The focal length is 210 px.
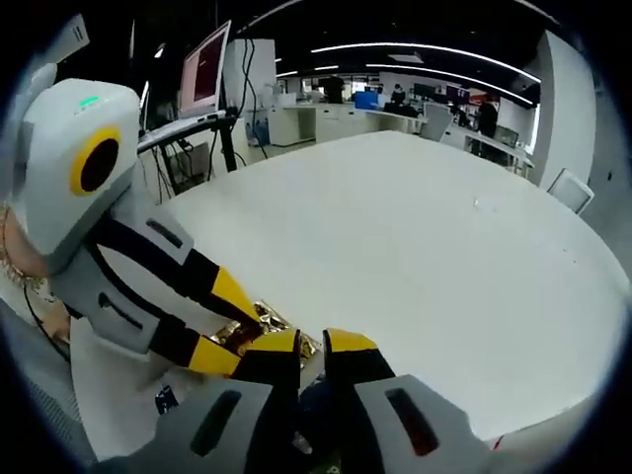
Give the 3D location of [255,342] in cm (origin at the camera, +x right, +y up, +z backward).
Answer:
(-2.8, -5.0, -8.9)

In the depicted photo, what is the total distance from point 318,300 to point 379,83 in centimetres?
572.8

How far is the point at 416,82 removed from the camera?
11.605 feet

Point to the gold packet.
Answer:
[264, 328]

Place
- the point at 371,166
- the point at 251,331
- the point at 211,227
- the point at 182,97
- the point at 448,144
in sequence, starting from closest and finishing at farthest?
the point at 251,331, the point at 211,227, the point at 371,166, the point at 182,97, the point at 448,144

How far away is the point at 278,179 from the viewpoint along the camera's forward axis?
14.40 inches

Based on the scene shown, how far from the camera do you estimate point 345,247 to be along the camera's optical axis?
8.37 inches

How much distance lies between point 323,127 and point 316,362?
2896 mm

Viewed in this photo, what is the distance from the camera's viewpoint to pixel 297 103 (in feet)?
10.158

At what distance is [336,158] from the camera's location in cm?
45.8

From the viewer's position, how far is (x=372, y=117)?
211.9 cm

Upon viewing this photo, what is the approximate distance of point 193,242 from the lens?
122 millimetres

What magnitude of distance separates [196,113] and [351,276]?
57.3cm

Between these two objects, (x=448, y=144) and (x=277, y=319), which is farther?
(x=448, y=144)

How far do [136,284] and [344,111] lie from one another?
2.662m

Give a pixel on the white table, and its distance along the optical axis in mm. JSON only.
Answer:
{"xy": [415, 237], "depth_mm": 220}

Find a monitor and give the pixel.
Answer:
(204, 69)

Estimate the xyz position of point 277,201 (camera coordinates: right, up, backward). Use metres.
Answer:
(-0.051, 0.052, -0.296)

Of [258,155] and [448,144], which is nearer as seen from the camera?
[448,144]

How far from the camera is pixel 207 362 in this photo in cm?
8.5
